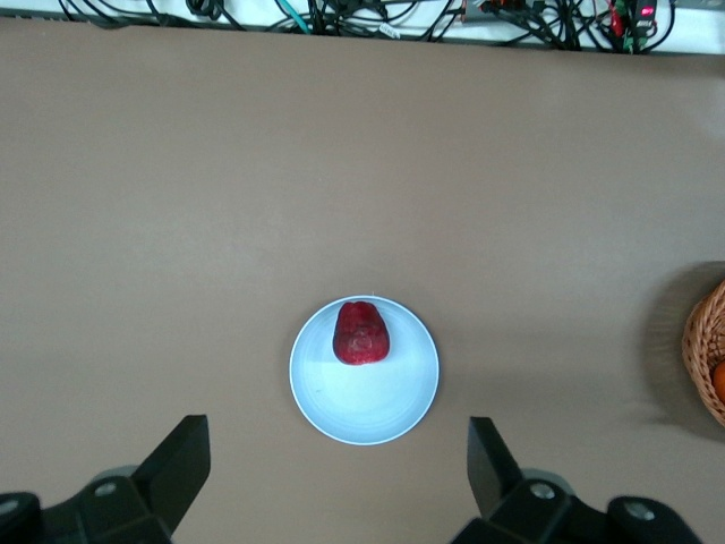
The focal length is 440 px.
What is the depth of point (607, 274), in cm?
60.9
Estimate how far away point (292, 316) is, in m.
0.607
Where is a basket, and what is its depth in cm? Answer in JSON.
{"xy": [705, 353], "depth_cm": 56.0}
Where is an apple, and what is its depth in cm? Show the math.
Pixel: (360, 331)
Edge pixels: (361, 302), (361, 364)
Size in pixels = 364 - 302 = 62 px
True size ~ 7.6 cm
Depth = focal length * true size / size in pixels = 440 * 7.6 / 62 = 53.9 cm
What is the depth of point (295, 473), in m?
0.605
